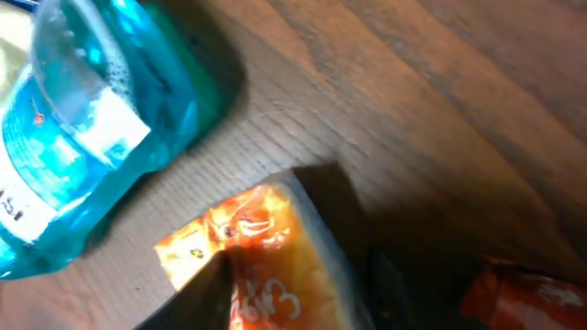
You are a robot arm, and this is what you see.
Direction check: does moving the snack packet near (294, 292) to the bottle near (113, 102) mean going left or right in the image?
Left
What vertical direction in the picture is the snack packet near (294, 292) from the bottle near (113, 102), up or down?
Down
